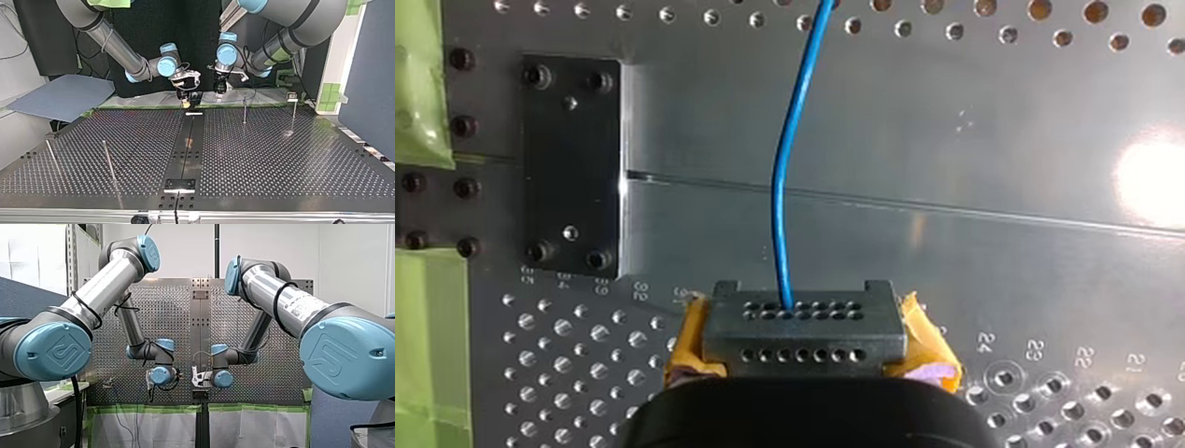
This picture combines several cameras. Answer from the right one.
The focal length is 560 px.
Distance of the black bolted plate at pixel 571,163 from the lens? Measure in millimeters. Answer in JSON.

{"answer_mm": 259}

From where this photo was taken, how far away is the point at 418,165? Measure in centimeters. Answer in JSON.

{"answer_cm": 27.9}

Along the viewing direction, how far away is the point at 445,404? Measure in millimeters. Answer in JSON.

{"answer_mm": 304}

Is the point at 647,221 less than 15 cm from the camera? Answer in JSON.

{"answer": false}

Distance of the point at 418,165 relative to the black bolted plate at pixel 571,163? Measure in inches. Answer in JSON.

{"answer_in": 3.4}

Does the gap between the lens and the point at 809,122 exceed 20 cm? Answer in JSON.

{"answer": true}

